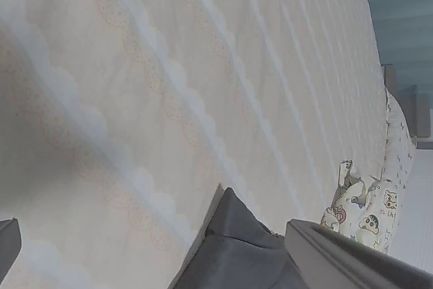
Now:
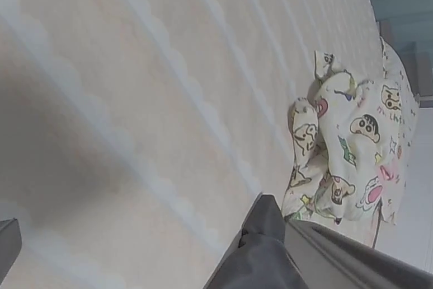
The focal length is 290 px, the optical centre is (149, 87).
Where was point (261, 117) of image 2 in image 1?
hidden
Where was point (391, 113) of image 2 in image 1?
[389, 210]
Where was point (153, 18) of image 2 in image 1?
[269, 227]
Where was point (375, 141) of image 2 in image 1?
[375, 233]
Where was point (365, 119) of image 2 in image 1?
[370, 217]
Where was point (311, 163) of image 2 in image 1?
hidden
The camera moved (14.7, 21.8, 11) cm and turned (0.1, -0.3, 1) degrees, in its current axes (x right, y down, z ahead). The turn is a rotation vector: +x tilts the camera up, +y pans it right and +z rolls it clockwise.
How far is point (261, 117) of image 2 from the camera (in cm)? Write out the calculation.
Match in image 1: hidden, so can't triangulate
Depth ~ 30.5 cm
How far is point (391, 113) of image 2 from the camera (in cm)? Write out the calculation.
Match in image 1: (389, 210)
Lens distortion: too large to triangulate
Depth ~ 37.5 cm
